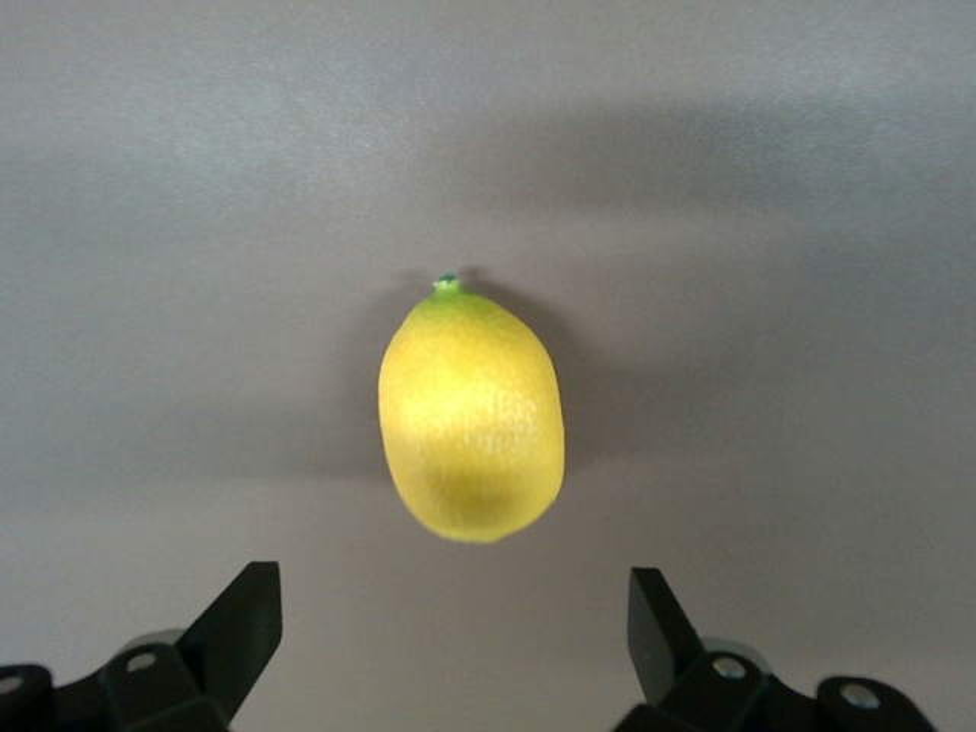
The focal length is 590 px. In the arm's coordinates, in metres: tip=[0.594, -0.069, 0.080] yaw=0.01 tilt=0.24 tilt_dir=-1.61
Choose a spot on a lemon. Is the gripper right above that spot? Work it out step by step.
Lemon: at (471, 417)
Spot straight below the gripper: (462, 529)
Gap right in the picture ≈ 0.004 m
Gap up in the picture ≈ 0.042 m
Picture right, in the arm's axes = (cos(yaw), sin(yaw)) = (cos(0.01), sin(0.01)) = (1.000, 0.010)
Picture up, in the arm's axes = (-sin(yaw), cos(yaw)) = (-0.010, 1.000)
Move = gap right × picture right + gap up × picture up = 0.004 × (1.000, 0.010) + 0.042 × (-0.010, 1.000) = (0.004, 0.042) m
Target = tip + move = (0.594, -0.069) + (0.004, 0.042) = (0.598, -0.027) m
Distance to move = √(0.004² + 0.042²) = 0.042 m
Lined up (within 0.02 m)? 0.042 ≥ 0.02, so no
